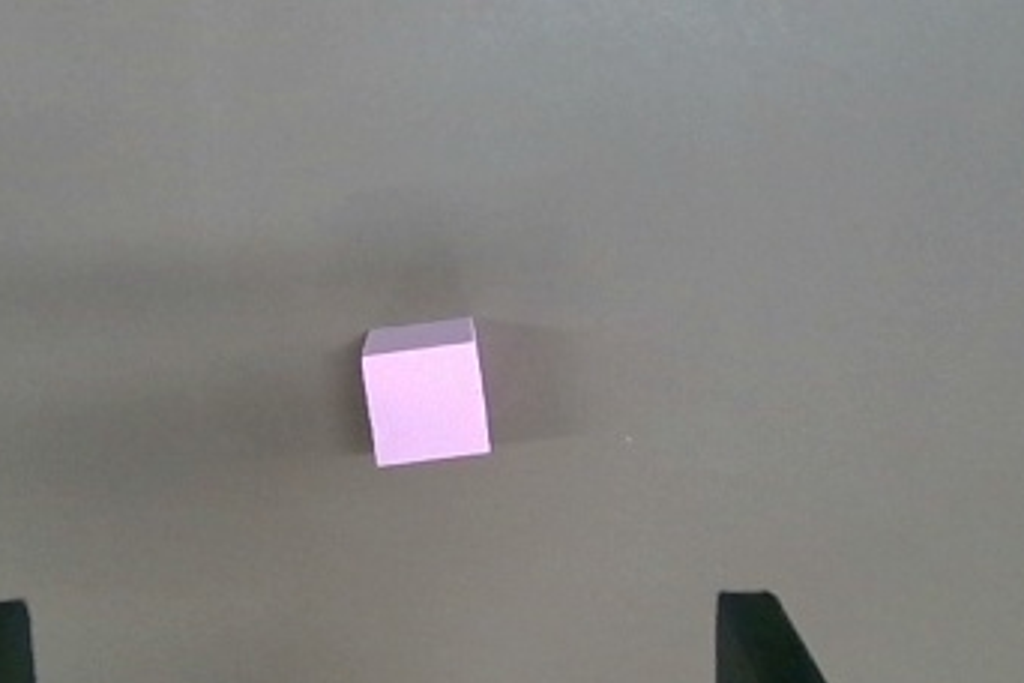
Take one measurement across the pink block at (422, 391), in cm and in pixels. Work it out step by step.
True size ≈ 5.8 cm
Opposite edges: (370, 399), (479, 384)
Size in pixels = sqrt((479 - 370)^2 + (399 - 384)^2) = 110 px
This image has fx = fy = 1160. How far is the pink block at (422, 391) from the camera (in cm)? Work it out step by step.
Distance from the camera = focal length * true size / size in pixels = 1160 * 5.8 / 110 = 61.2 cm
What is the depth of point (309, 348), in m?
0.662
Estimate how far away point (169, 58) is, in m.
0.646
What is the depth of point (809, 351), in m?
0.656
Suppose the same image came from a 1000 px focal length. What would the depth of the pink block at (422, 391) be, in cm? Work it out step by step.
Distance from the camera = focal length * true size / size in pixels = 1000 * 5.8 / 110 = 52.7 cm
